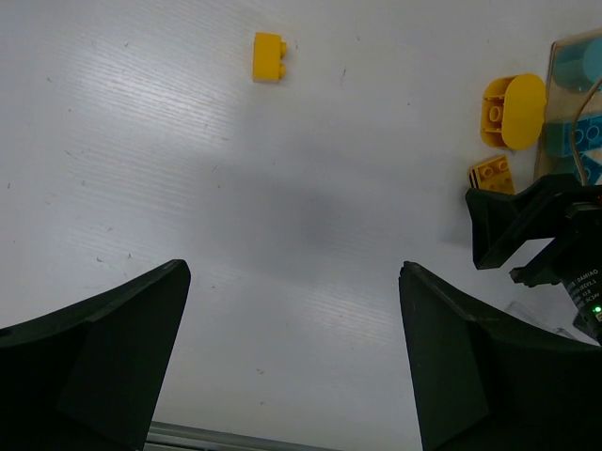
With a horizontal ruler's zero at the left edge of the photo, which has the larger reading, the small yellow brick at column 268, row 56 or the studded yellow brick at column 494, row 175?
the studded yellow brick
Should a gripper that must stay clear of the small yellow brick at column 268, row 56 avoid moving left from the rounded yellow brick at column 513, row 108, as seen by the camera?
yes
